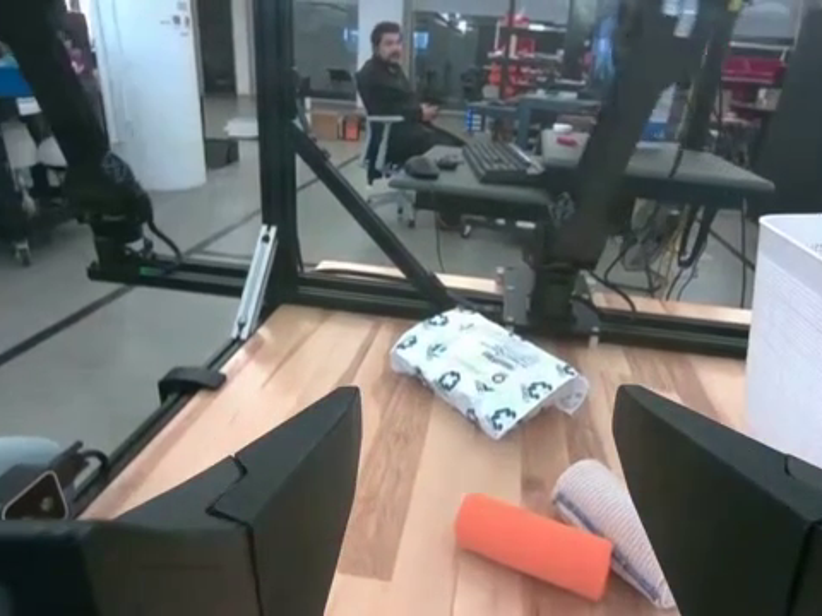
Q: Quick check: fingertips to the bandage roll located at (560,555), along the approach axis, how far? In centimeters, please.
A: 19.2 centimeters.
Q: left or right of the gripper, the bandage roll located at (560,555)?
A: Right.
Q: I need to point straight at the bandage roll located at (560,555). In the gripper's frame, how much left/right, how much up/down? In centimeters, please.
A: 7.2 centimeters right; 22.4 centimeters down.
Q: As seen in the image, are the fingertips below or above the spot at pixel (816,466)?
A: Above.
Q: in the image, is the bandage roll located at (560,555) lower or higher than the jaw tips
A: Lower.
